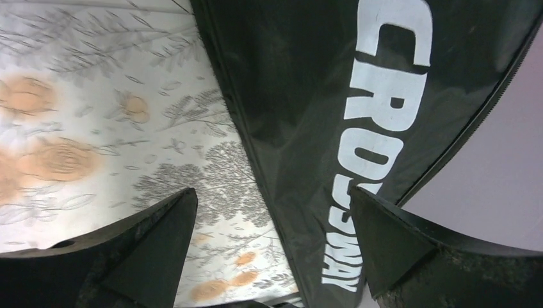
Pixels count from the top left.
If the robot turned its wrist camera as little as possible so that the zipper at (472, 126) ended up dead centre, would it turn right or left? -> Right.
Which side edge of the frame is the bag at (362, 81) closest to: right or left? -> Right.
